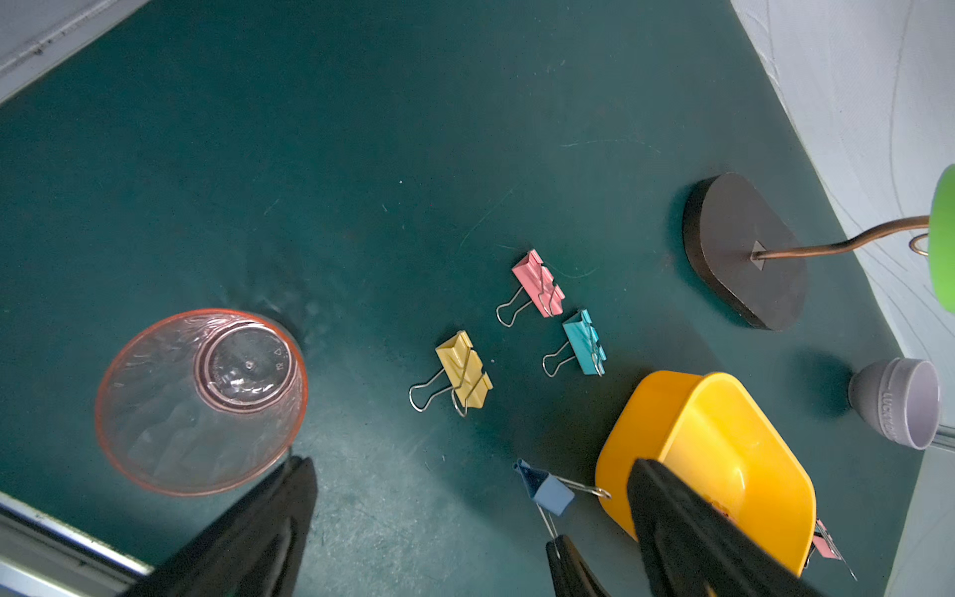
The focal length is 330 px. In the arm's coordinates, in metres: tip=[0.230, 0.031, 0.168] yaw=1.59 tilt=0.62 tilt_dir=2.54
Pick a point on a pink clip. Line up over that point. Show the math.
Pink clip: at (535, 276)
Going straight down, the gripper lands at: (387, 368)
Gap right in the image ≈ 0.115 m
Gap up in the image ≈ 0.064 m
Image right, in the arm's axes = (cos(yaw), sin(yaw)) = (cos(1.59), sin(1.59)) = (-0.019, 1.000)
Image up, in the arm's axes = (-sin(yaw), cos(yaw)) = (-1.000, -0.019)
Move = gap right × image right + gap up × image up = 0.115 × (-0.019, 1.000) + 0.064 × (-1.000, -0.019) = (-0.066, 0.114) m
Goal = tip + move = (0.230, 0.031) + (-0.066, 0.114) = (0.164, 0.145) m
Length of the move = √((-0.066)² + 0.114²) = 0.132 m
Lined up before the move (within 0.02 m)? 0.132 ≥ 0.02, so no
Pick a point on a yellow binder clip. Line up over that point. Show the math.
Yellow binder clip: at (462, 365)
Going straight down, the gripper lands at: (387, 368)
Gap right in the image ≈ 0.053 m
Gap up in the image ≈ 0.000 m
Image right, in the arm's axes = (cos(yaw), sin(yaw)) = (cos(1.59), sin(1.59)) = (-0.019, 1.000)
Image up, in the arm's axes = (-sin(yaw), cos(yaw)) = (-1.000, -0.019)
Move = gap right × image right + gap up × image up = 0.053 × (-0.019, 1.000) + 0.000 × (-1.000, -0.019) = (-0.001, 0.053) m
Goal = tip + move = (0.230, 0.031) + (-0.001, 0.053) = (0.229, 0.084) m
Length of the move = √((-0.001)² + 0.053²) = 0.053 m
Lined up before the move (within 0.02 m)? 0.053 ≥ 0.02, so no
